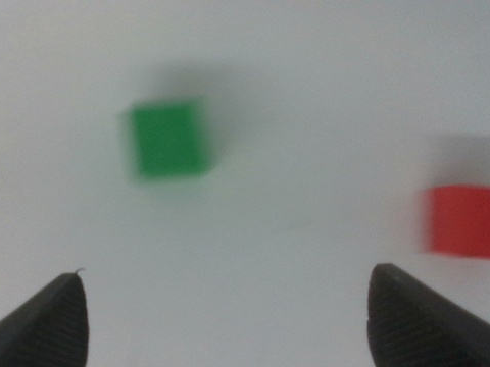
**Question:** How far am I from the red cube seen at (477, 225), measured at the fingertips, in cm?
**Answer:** 24.7

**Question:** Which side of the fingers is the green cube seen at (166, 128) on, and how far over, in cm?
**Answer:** left: 3.4

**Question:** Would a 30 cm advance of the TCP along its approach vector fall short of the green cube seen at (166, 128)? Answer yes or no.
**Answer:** no

